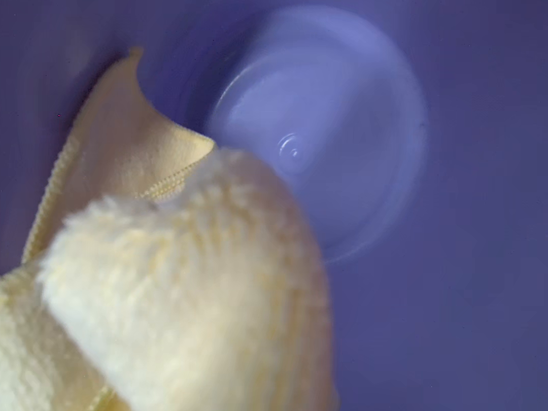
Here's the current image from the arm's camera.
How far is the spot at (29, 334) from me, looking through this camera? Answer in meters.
0.060 m.
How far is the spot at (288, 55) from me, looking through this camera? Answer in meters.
0.176 m.
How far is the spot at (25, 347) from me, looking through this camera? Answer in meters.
0.059 m.
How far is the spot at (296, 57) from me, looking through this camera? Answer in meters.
0.177 m.
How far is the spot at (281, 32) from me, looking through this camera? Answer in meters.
0.170 m.
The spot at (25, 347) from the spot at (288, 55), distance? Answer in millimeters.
160 mm.
